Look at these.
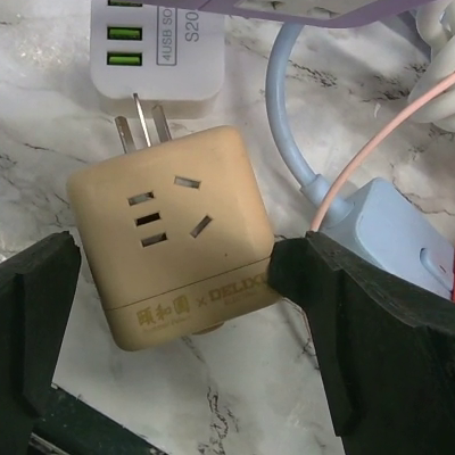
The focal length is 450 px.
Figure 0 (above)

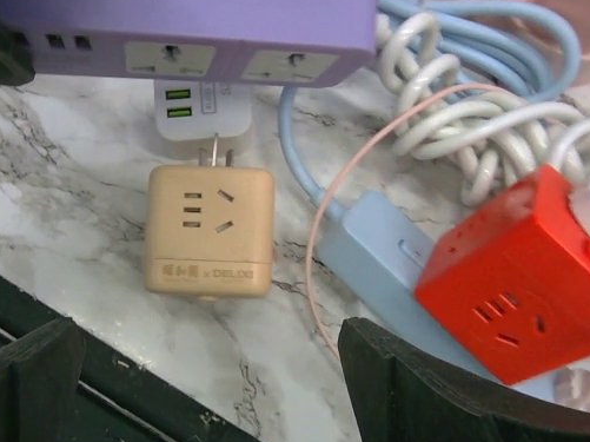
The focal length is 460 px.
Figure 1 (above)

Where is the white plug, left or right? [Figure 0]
left
